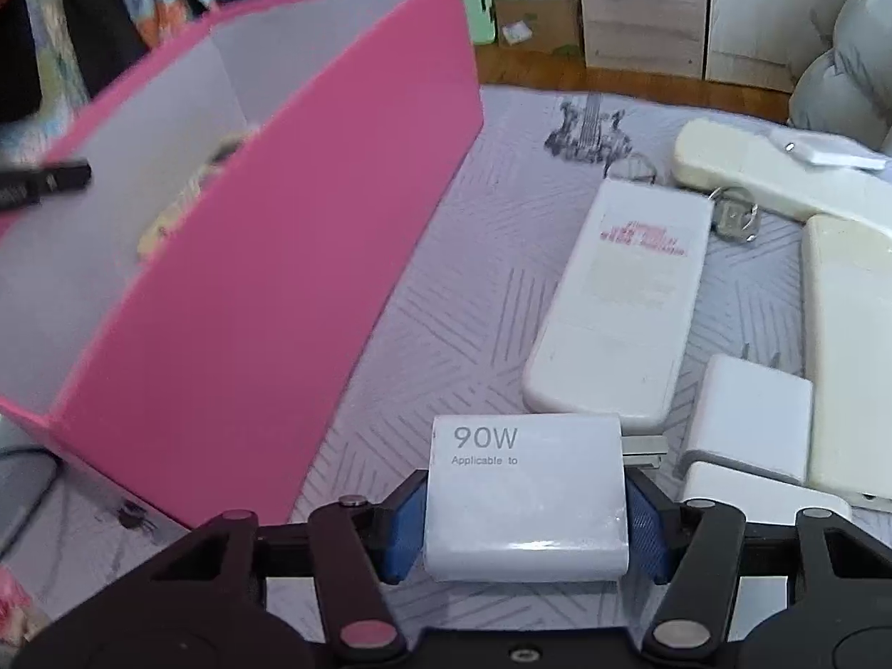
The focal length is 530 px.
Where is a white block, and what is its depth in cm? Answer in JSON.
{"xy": [525, 492], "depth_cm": 12.5}
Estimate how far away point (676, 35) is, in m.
1.55
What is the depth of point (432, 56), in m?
0.22
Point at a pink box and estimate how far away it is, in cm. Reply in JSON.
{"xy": [193, 373], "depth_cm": 12.3}
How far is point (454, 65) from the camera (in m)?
0.24
